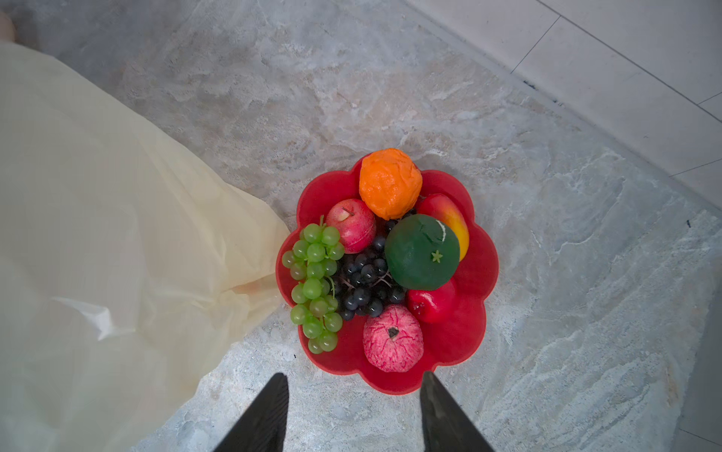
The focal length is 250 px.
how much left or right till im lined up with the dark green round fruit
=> It's 65 mm right.
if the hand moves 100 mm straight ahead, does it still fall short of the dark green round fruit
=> yes
